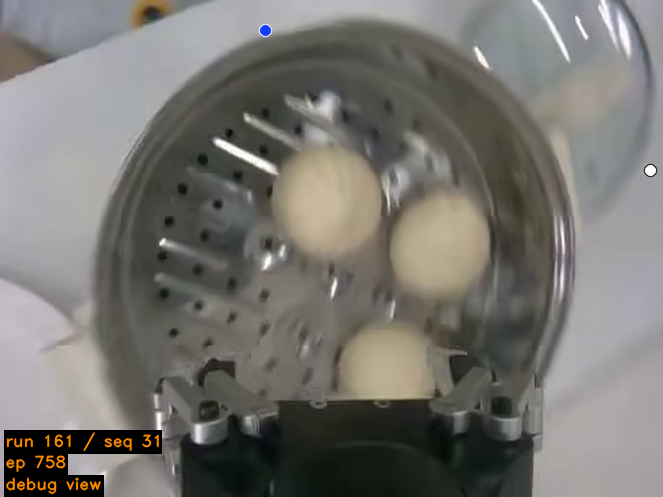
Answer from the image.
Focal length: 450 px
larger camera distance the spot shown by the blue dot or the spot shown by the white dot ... the spot shown by the white dot
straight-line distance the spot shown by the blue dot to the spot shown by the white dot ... 510 mm
